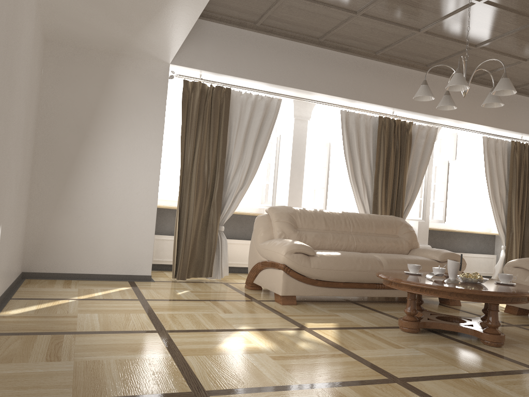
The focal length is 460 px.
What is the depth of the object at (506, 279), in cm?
351.5
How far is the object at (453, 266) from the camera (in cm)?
335.4
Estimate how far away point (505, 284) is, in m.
3.514
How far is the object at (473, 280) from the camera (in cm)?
342.8
